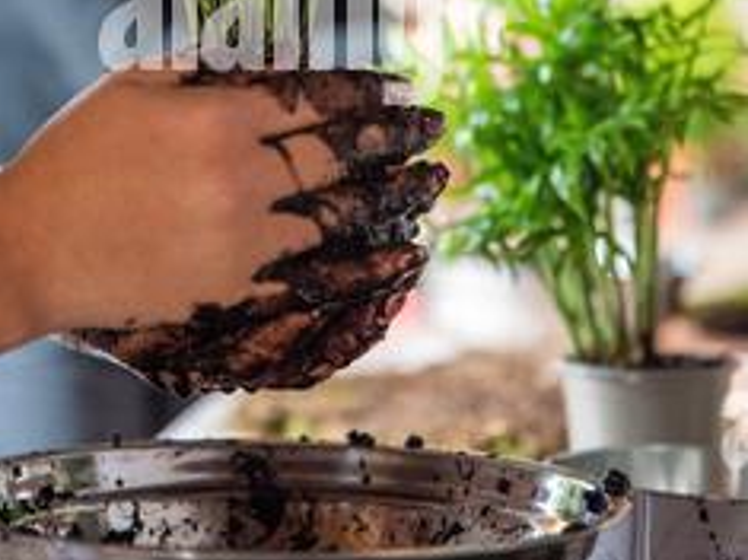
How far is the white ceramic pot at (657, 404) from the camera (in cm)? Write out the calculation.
Edge pixels: (563, 402), (726, 396)
Real span ≈ 8.7 cm
Span in pixels = sqrt((726 - 563)^2 + (402 - 396)^2) = 163 px
Focal length ≈ 3760 px
Distance from the camera = focal length * real span / span in pixels = 3760 * 8.7 / 163 = 200.7 cm
